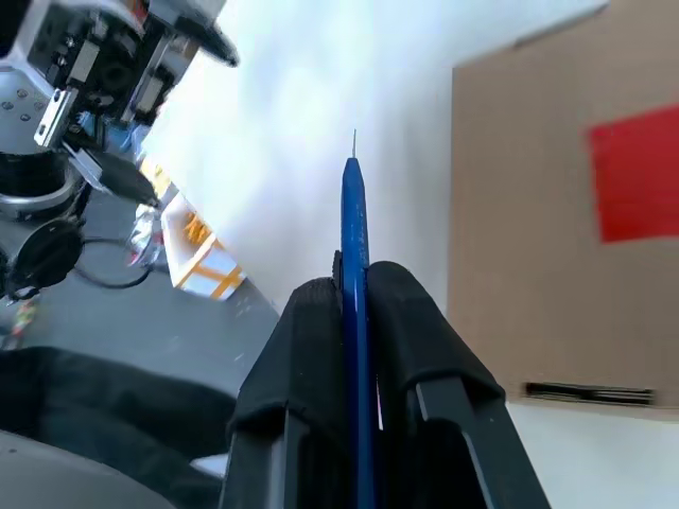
How far are the surface at (70,109) and the surface at (52,261) from each other? I need it in m. Number only. 0.166
Tell me how far into the scene the surface at (595,312) sits, measured from the camera. I need it in m. Number only. 0.129
How far from the camera would you say the surface at (70,109) is? I need it in m. Number only. 0.207
how far away is the surface at (467,134) from the camera in this shot
I need it in m. Number only. 0.186
